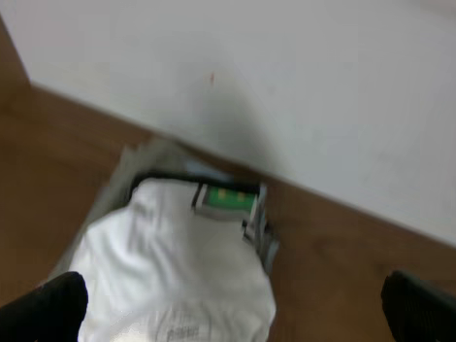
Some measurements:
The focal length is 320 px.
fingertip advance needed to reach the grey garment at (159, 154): 39 centimeters
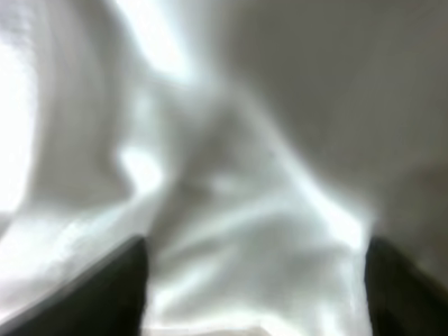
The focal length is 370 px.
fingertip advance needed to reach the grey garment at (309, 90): 3 centimeters
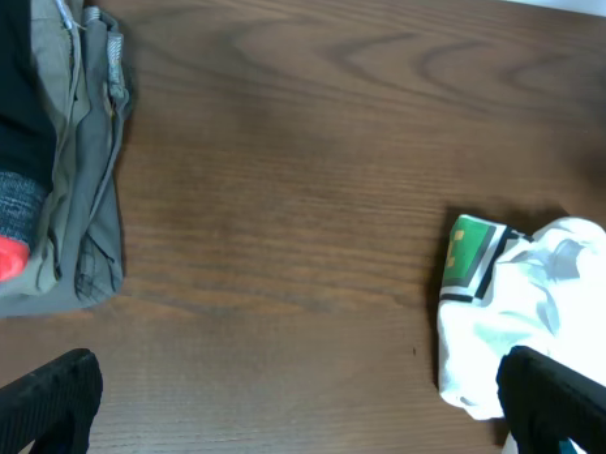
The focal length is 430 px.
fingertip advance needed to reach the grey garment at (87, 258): 19 centimeters
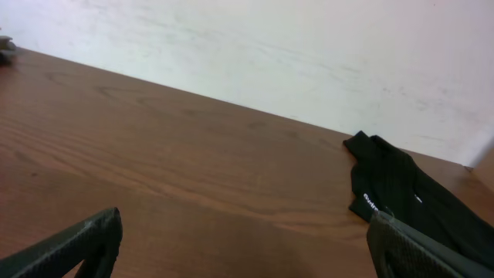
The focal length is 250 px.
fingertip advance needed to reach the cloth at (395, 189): 28 centimeters
